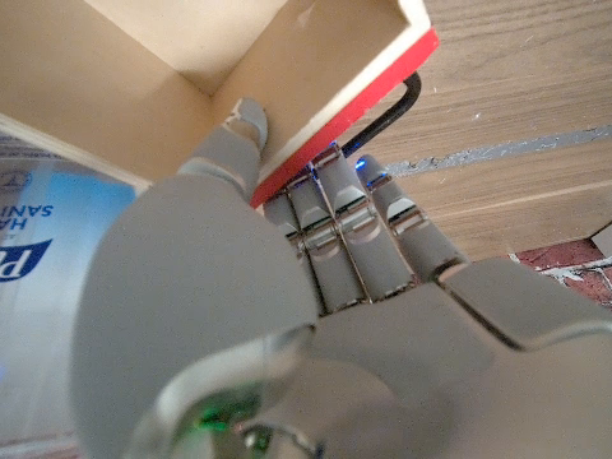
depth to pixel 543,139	293 mm.
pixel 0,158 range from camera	140 mm.
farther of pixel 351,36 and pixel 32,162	Pixel 32,162.
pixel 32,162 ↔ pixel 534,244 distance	663 mm.
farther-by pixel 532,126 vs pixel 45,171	136 mm.
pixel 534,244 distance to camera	509 mm.
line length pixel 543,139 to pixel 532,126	31 mm.
